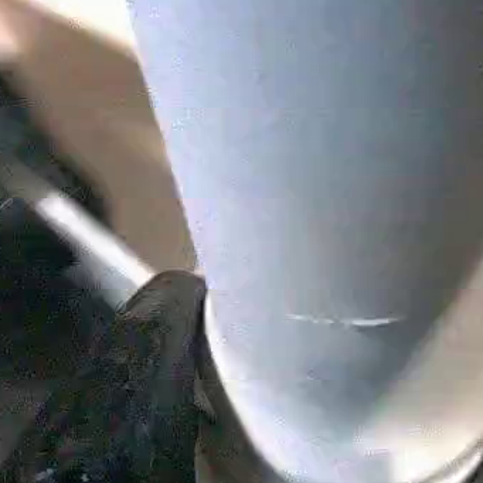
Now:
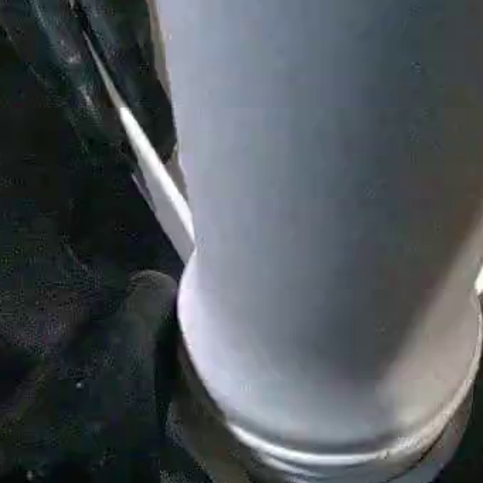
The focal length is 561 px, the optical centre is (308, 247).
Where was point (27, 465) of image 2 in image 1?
on the gripper
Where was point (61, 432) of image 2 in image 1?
on the gripper
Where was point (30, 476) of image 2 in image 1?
on the gripper
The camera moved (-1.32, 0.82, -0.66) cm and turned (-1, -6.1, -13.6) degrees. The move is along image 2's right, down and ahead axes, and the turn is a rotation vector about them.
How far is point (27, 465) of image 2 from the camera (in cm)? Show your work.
In image 1: it moves with the camera, so can't triangulate
Estimated depth ≈ 5.6 cm
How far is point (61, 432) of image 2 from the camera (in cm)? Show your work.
In image 1: it moves with the camera, so can't triangulate
Estimated depth ≈ 6.0 cm
